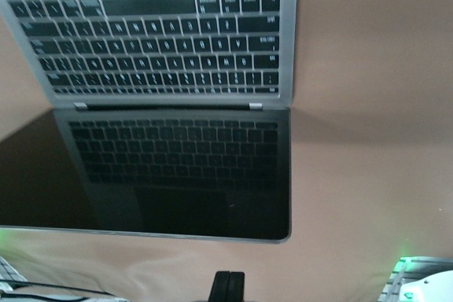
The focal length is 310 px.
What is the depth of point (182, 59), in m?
0.324
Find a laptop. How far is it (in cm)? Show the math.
Pixel: (166, 83)
Endpoints: (45, 116), (289, 116)
Size in pixels = 289 − 45 = 244 px
Physical size ≈ 28.9 cm
Depth = focal length × physical size / size in pixels = 310 × 28.9 / 244 = 36.7 cm
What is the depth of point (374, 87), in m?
0.335
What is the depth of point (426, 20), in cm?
28.8
